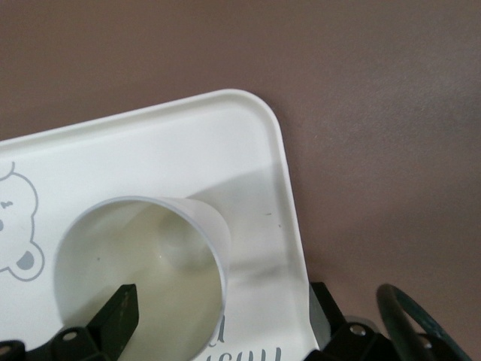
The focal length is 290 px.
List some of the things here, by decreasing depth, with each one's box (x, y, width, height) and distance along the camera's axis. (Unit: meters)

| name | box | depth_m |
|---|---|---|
| white plastic cup | [55, 196, 175, 165] | 0.201 |
| white tray | [0, 90, 316, 271] | 0.197 |

